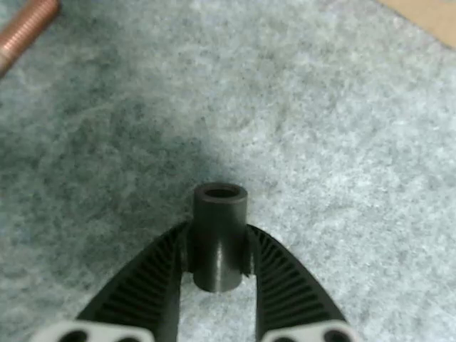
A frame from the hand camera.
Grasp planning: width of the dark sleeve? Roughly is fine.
The dark sleeve: about 22 mm.

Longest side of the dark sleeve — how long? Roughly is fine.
37 mm.

